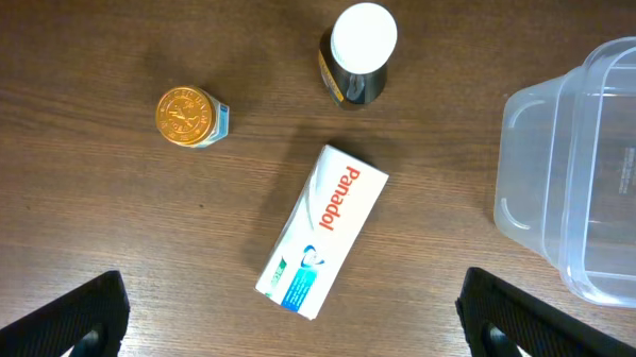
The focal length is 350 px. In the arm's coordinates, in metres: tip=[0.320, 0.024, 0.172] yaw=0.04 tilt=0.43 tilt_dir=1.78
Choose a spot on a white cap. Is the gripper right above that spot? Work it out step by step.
White cap: pixel (365, 28)
Spot straight below the gripper: (311, 206)
Error right in the image ≈ 0.027 m
Error up in the image ≈ 0.096 m
Image right, in the arm's axes = (cos(yaw), sin(yaw)) = (cos(0.04), sin(0.04)) = (0.999, 0.040)
Image up, in the arm's axes = (-sin(yaw), cos(yaw)) = (-0.040, 0.999)
Move = error right * image right + error up * image up = 0.027 * (0.999, 0.040) + 0.096 * (-0.040, 0.999) = (0.023, 0.097) m
New position = tip + move = (0.320, 0.024) + (0.023, 0.097) = (0.343, 0.121) m
Distance to move = sqrt(0.023^2 + 0.097^2) = 0.100 m
Lined up (within 0.02 m)? 0.100 >= 0.02, so no
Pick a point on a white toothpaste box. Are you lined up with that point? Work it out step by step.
White toothpaste box: pixel (344, 185)
Spot straight below the gripper: (311, 206)
Error right in the image ≈ 0.024 m
Error up in the image ≈ 0.015 m
Image right, in the arm's axes = (cos(yaw), sin(yaw)) = (cos(0.04), sin(0.04)) = (0.999, 0.040)
Image up, in the arm's axes = (-sin(yaw), cos(yaw)) = (-0.040, 0.999)
Move = error right * image right + error up * image up = 0.024 * (0.999, 0.040) + 0.015 * (-0.040, 0.999) = (0.023, 0.016) m
New position = tip + move = (0.320, 0.024) + (0.023, 0.016) = (0.343, 0.040) m
Distance to move = sqrt(0.023^2 + 0.016^2) = 0.028 m
Lined up (within 0.02 m)? 0.028 >= 0.02, so no
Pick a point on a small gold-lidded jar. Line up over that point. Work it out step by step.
Small gold-lidded jar: pixel (193, 117)
Spot straight below the gripper: (311, 206)
Error right in the image ≈ -0.078 m
Error up in the image ≈ 0.060 m
Image right, in the arm's axes = (cos(yaw), sin(yaw)) = (cos(0.04), sin(0.04)) = (0.999, 0.040)
Image up, in the arm's axes = (-sin(yaw), cos(yaw)) = (-0.040, 0.999)
Move = error right * image right + error up * image up = -0.078 * (0.999, 0.040) + 0.060 * (-0.040, 0.999) = (-0.080, 0.057) m
New position = tip + move = (0.320, 0.024) + (-0.080, 0.057) = (0.240, 0.081) m
Distance to move = sqrt((-0.080)^2 + 0.057^2) = 0.098 m
Lined up before the move (within 0.02 m)? 0.098 >= 0.02, so no
